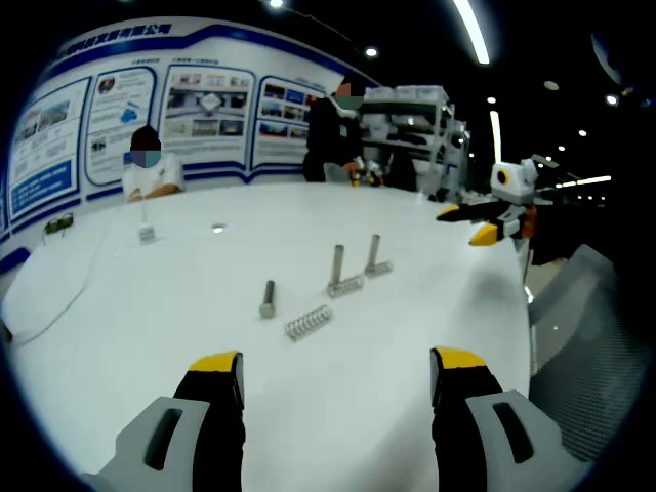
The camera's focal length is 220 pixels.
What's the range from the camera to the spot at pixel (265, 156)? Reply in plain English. Estimated at 84.9 inches.
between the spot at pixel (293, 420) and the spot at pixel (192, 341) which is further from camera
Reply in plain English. The spot at pixel (192, 341) is further.
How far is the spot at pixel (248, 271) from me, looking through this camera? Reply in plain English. About 11.5 inches from the camera.
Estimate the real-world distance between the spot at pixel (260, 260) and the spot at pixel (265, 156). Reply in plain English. About 86.9 inches.
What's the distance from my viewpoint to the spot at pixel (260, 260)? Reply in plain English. Its depth is about 12.8 inches.
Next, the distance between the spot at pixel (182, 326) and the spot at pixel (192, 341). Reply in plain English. 1.0 inches
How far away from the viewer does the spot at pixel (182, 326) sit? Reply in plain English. 6.9 inches.
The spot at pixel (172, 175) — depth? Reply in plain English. 41.0 inches or so.
